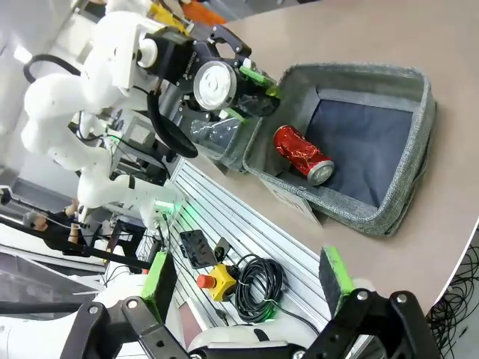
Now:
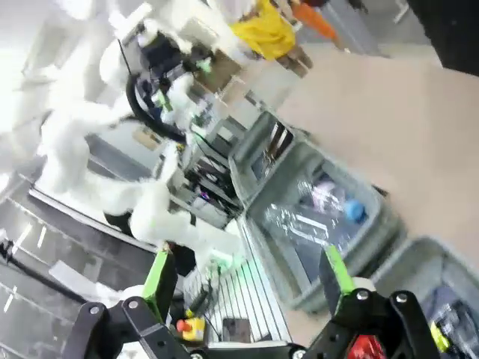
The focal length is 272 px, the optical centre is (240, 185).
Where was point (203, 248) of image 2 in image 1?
[146, 200]
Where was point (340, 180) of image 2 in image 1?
hidden
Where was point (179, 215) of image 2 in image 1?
[120, 179]
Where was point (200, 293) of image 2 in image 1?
[155, 245]
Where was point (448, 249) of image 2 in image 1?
[305, 64]
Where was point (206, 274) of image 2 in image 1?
[154, 224]
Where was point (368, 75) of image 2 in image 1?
[248, 28]
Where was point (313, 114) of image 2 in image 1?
hidden
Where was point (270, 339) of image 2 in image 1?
[225, 242]
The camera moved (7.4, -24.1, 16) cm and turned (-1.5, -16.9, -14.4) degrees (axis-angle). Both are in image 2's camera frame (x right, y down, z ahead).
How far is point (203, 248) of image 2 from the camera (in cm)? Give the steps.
In image 1: (146, 200)
Lens distortion: small
Without the rotation = (146, 200) rotated by (1.5, 16.9, 14.4) degrees = (229, 179)
Disparity in y = 179 - 248 = -69 px
Pixels from centre = 179 - 185 = -6 px
Depth = (focal length * move down - pixels from centre * move ahead) / disparity = (272 * (-24.1) - (-6) * 16) / (-69) = (-6555.2 - (-96)) / (-69) = -6459.2 / (-69) = 93.6 cm
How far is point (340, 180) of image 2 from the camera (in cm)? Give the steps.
In image 1: hidden, so can't triangulate
Depth ≈ 52.1 cm
